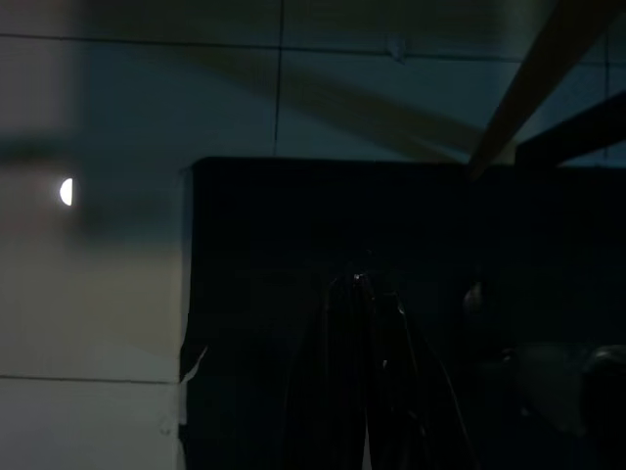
So how far is point [247, 135] from point [430, 124] (centimeters)?
31.9
How far is it from point [147, 305] over to point [212, 253] (centimeters)?
13.9
Estimate the distance from the camera to point [83, 198]. Use centimeters.
67.5
